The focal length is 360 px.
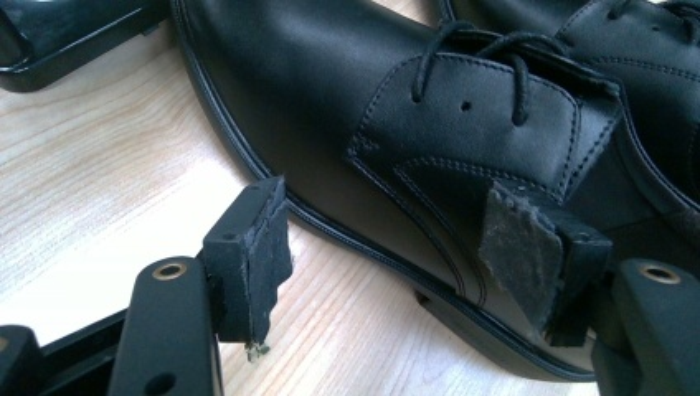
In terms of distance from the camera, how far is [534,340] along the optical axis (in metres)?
0.151

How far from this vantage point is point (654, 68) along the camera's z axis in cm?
16.0

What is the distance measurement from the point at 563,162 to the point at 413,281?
0.084m

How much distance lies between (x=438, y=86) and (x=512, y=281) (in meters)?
0.069

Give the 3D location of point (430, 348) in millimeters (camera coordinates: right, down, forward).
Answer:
(40, 76, 179)

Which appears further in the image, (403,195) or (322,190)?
(322,190)

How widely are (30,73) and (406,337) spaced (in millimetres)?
210

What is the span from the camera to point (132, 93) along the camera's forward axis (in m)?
0.176

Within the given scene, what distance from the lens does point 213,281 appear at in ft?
0.232

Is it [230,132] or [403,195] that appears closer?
[403,195]

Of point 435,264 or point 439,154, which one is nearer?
point 439,154

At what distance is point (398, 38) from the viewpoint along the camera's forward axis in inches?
5.30

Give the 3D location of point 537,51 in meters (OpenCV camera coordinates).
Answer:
(0.060, -0.047, 0.115)

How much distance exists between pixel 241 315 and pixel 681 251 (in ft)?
0.579

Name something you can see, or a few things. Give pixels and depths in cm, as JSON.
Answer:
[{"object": "black stand", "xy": [50, 38], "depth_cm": 16.0}]

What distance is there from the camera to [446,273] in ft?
0.479

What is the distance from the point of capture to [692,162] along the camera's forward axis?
14.8 cm

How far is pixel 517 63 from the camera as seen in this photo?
11.5 cm
